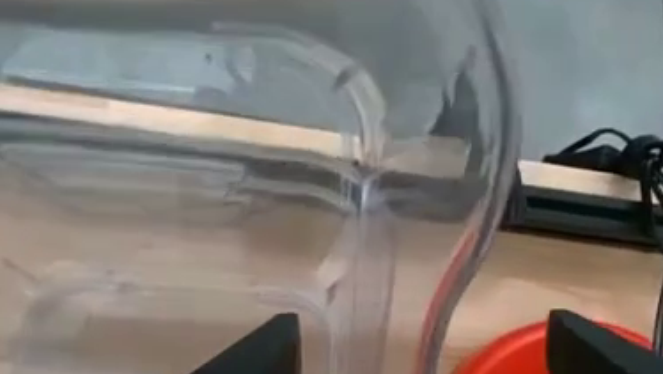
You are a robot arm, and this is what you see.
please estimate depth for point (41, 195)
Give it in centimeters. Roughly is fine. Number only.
30
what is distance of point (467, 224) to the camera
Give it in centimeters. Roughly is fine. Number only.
29
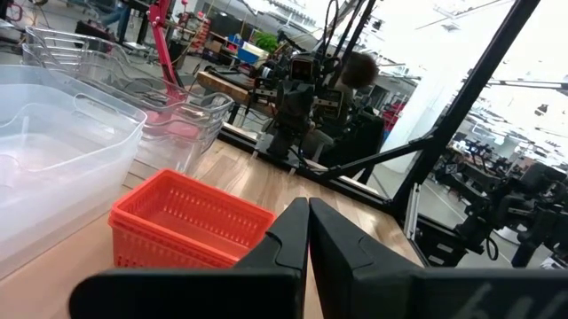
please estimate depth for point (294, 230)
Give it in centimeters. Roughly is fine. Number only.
8
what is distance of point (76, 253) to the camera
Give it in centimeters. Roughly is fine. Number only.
28
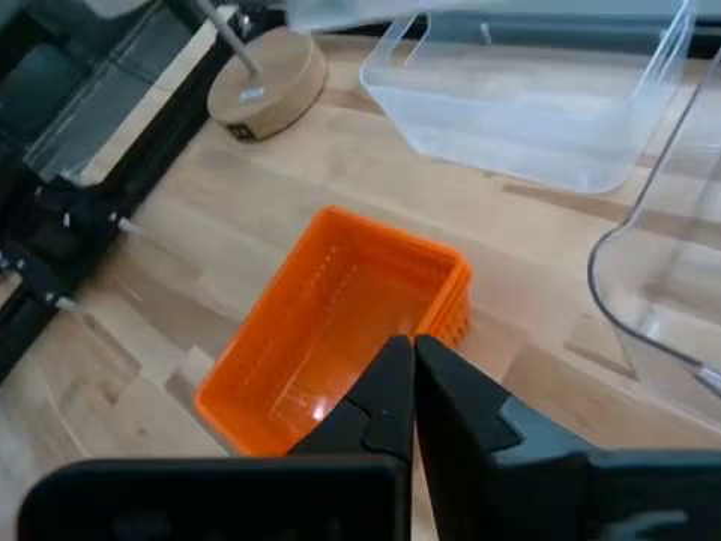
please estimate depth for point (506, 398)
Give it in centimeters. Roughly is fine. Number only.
7
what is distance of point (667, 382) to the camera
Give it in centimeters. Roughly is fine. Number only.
22
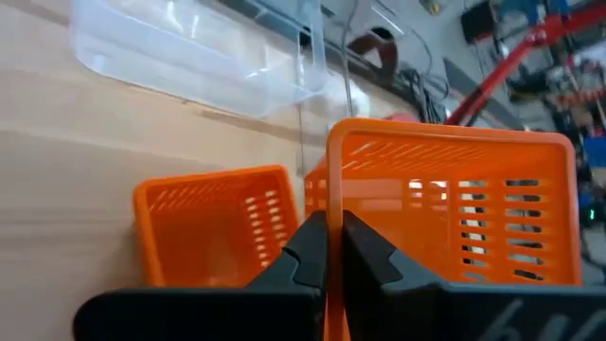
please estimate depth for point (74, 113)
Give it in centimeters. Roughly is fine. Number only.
21
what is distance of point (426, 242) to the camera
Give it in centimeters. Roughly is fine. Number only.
17
